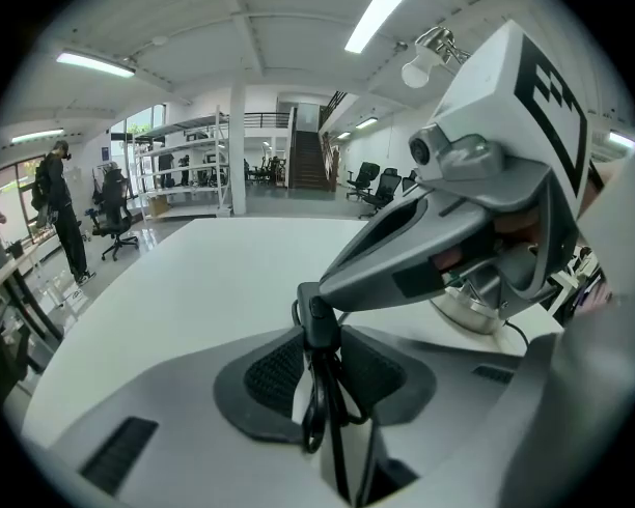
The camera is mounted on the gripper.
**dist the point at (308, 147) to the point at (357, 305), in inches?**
248.0 inches

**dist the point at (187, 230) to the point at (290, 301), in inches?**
13.2 inches

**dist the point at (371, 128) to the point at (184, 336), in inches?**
221.0 inches

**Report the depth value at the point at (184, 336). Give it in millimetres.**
117 millimetres

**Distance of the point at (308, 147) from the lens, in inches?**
198.0 inches

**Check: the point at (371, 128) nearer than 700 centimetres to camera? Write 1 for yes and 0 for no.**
1

